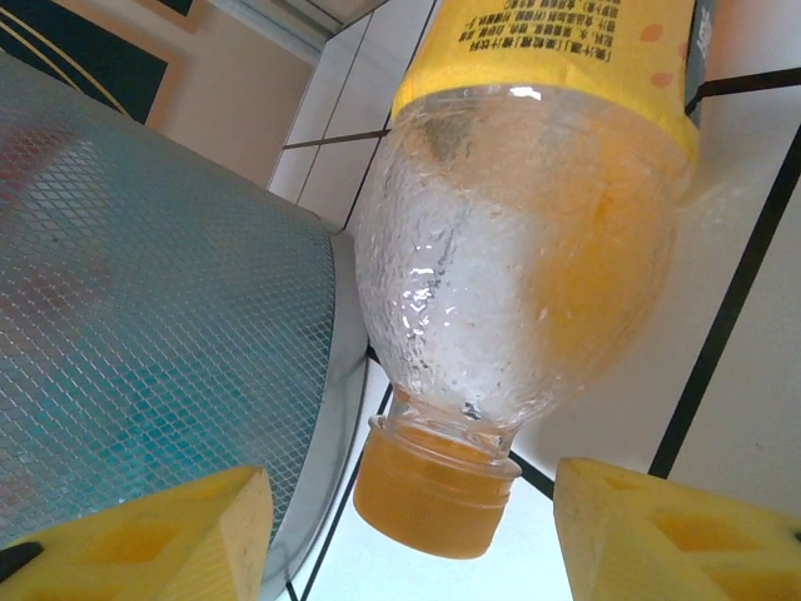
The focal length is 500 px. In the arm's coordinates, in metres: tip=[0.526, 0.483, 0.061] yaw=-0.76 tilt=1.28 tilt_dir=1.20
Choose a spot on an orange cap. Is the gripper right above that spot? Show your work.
Orange cap: at (437, 495)
Going straight down, the gripper lands at: (552, 518)
Offset right in the image ≈ 0.015 m (measured parallel to the ground, though from here the point appears left of the landing spot)
Offset up in the image ≈ -0.005 m (measured parallel to the ground, though from here the point appears above the landing spot)
Image right, in the arm's axes = (cos(yaw), sin(yaw)) = (cos(-0.76), sin(-0.76)) = (0.725, -0.689)
Image up, in the arm's axes = (-sin(yaw), cos(yaw)) = (0.689, 0.725)
Move = offset right × image right + offset up × image up = 0.015 × (0.725, -0.689) + (-0.005) × (0.689, 0.725) = (0.007, -0.014) m
Goal = tip + move = (0.526, 0.483) + (0.007, -0.014) = (0.533, 0.469) m
Distance to move = √(0.007² + (-0.014)²) = 0.016 m
Lined up (within 0.02 m)? 0.016 < 0.02, so yes
